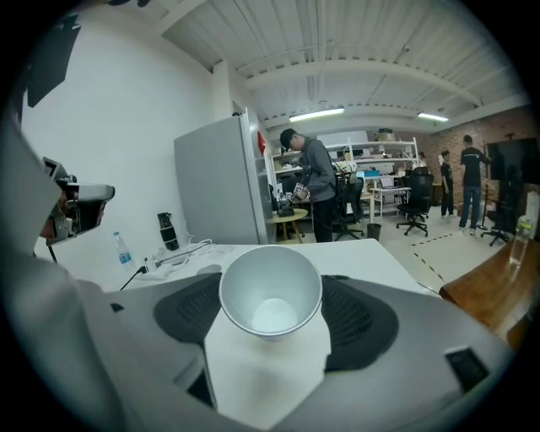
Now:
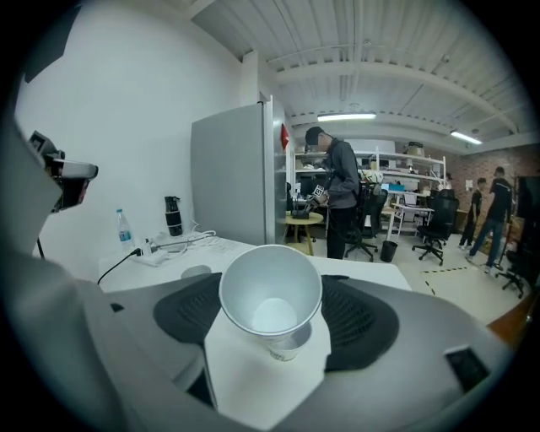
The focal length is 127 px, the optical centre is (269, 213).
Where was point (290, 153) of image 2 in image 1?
[268, 155]
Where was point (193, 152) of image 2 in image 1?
[178, 168]
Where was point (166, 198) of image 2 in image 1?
[159, 215]
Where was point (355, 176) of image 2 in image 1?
[330, 170]
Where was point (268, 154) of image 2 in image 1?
[250, 161]
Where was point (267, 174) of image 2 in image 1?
[251, 179]
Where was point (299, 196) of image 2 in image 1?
[282, 195]
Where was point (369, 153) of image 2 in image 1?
[342, 145]
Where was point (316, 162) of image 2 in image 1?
[294, 161]
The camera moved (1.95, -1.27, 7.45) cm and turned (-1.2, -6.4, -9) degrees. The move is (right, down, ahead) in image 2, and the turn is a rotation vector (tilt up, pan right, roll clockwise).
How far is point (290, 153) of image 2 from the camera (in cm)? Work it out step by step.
In image 1: (268, 155)
Lens distortion: small
Without the rotation = (268, 155) rotated by (1.2, 6.4, 9) degrees = (292, 153)
Parallax in x = 292 - 290 = 2 px, too small to triangulate
Estimated depth ≈ 299.8 cm
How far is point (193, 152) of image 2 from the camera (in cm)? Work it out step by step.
In image 1: (178, 168)
Lens distortion: too large to triangulate
Estimated depth ≈ 71.1 cm
